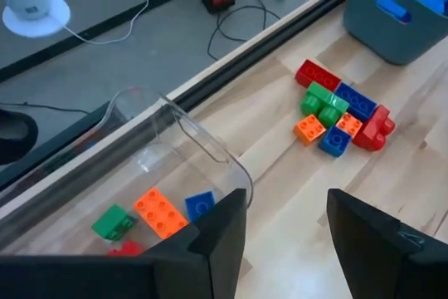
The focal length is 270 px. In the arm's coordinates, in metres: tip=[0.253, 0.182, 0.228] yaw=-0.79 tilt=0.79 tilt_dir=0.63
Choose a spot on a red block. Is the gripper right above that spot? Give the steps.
Red block: at (312, 73)
Spot straight below the gripper: (245, 250)
Gap right in the image: about 0.094 m
Gap up in the image: about 0.254 m
Image right, in the arm's axes = (cos(yaw), sin(yaw)) = (cos(-0.79), sin(-0.79)) = (0.704, -0.710)
Image up, in the arm's axes = (-sin(yaw), cos(yaw)) = (0.710, 0.704)
Move = gap right * image right + gap up * image up = 0.094 * (0.704, -0.710) + 0.254 * (0.710, 0.704) = (0.247, 0.112) m
Target = tip + move = (0.253, 0.182) + (0.247, 0.112) = (0.500, 0.294) m
Distance to move = sqrt(0.247^2 + 0.112^2) = 0.271 m
Lined up (within 0.02 m)? 0.271 >= 0.02, so no
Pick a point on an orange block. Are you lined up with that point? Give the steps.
Orange block: at (155, 208)
Spot straight below the gripper: (245, 250)
Gap right in the image: about -0.103 m
Gap up in the image: about 0.041 m
Image right, in the arm's axes = (cos(yaw), sin(yaw)) = (cos(-0.79), sin(-0.79)) = (0.704, -0.710)
Image up, in the arm's axes = (-sin(yaw), cos(yaw)) = (0.710, 0.704)
Move = gap right * image right + gap up * image up = -0.103 * (0.704, -0.710) + 0.041 * (0.710, 0.704) = (-0.043, 0.102) m
Target = tip + move = (0.253, 0.182) + (-0.043, 0.102) = (0.210, 0.284) m
Distance to move = sqrt((-0.043)^2 + 0.102^2) = 0.111 m
Lined up (within 0.02 m)? 0.111 >= 0.02, so no
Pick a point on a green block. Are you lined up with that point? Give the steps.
Green block: at (110, 227)
Spot straight below the gripper: (245, 250)
Gap right in the image: about -0.142 m
Gap up in the image: about 0.018 m
Image right, in the arm's axes = (cos(yaw), sin(yaw)) = (cos(-0.79), sin(-0.79)) = (0.704, -0.710)
Image up, in the arm's axes = (-sin(yaw), cos(yaw)) = (0.710, 0.704)
Move = gap right * image right + gap up * image up = -0.142 * (0.704, -0.710) + 0.018 * (0.710, 0.704) = (-0.087, 0.113) m
Target = tip + move = (0.253, 0.182) + (-0.087, 0.113) = (0.166, 0.295) m
Distance to move = sqrt((-0.087)^2 + 0.113^2) = 0.143 m
Lined up (within 0.02 m)? 0.143 >= 0.02, so no
